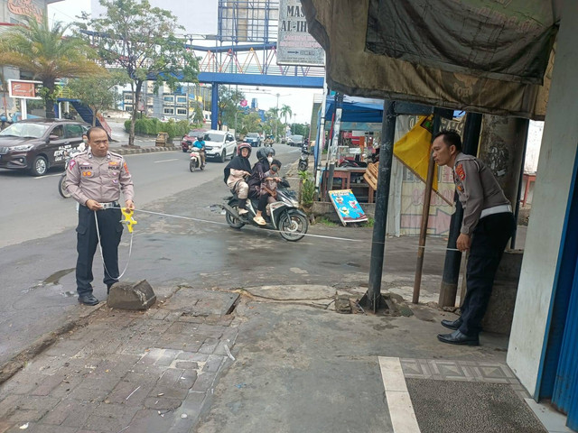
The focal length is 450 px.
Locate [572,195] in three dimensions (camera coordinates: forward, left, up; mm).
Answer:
(2715, -1720, 129)

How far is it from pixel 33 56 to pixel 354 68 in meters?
24.1

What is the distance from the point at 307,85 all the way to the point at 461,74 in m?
29.6

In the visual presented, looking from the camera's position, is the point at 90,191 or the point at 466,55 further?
the point at 90,191

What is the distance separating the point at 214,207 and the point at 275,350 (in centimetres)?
807

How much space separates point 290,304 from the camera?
4.68 m

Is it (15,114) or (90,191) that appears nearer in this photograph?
(90,191)

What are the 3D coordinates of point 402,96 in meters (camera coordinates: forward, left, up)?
(3.45, -0.87, 0.93)

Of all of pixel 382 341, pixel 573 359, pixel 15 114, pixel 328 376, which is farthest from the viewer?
pixel 15 114

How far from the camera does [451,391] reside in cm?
308

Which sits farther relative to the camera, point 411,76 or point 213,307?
point 213,307

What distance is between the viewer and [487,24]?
11.4ft

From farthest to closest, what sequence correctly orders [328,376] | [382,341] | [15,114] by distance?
[15,114], [382,341], [328,376]

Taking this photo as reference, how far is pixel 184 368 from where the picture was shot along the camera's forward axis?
3.37 m

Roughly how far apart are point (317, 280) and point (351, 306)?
1.27 meters

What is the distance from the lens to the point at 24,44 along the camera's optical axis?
866 inches

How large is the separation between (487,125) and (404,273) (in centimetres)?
279

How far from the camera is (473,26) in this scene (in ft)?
11.4

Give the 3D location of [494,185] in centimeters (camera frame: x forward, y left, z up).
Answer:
(369, -170, 26)

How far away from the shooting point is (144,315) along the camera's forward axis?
4.30 m

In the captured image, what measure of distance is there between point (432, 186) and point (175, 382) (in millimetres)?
3078

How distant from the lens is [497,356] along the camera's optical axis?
11.8ft

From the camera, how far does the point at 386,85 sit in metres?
3.35
